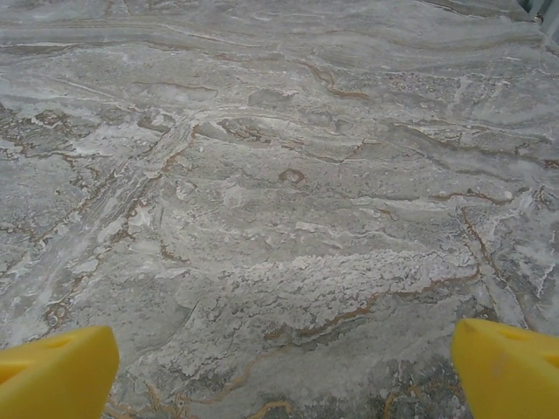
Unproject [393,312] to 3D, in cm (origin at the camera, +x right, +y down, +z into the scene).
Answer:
(5.1, 4.6, 15.3)

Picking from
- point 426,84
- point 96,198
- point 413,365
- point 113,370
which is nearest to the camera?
point 113,370

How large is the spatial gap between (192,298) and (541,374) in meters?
0.13

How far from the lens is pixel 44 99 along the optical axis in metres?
0.25

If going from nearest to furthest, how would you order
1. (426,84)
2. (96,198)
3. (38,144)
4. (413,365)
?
(413,365), (96,198), (38,144), (426,84)

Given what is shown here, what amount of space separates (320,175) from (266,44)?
15.9 centimetres

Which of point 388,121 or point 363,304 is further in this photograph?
point 388,121

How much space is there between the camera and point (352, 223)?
182mm

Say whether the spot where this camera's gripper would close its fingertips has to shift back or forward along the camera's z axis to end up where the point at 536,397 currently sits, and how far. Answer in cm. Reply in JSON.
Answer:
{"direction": "back", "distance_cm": 2.8}

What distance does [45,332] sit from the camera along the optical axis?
148 mm

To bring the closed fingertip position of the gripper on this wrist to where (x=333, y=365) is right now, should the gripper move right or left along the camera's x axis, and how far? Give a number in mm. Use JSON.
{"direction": "right", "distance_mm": 21}

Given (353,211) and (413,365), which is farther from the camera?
(353,211)

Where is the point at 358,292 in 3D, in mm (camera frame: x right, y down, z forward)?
(36, 39, 159)

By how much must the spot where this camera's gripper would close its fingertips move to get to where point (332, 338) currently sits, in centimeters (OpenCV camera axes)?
(2.1, 2.0, 5.3)

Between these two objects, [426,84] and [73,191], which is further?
[426,84]

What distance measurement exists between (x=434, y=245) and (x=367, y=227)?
3.5 centimetres

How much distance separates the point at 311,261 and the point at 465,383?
8.9cm

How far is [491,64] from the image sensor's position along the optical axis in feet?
0.90

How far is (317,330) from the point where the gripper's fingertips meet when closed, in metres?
0.06

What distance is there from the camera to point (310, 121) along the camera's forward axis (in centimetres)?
23.3

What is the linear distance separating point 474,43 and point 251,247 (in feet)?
0.91

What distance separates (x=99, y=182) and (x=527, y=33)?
37.6 centimetres

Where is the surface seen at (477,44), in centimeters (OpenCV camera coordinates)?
(17.2, -14.5, 29.5)

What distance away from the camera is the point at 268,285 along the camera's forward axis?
161 millimetres

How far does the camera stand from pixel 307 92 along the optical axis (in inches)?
9.92

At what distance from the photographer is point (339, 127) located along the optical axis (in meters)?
0.23

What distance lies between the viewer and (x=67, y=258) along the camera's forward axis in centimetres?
17.0
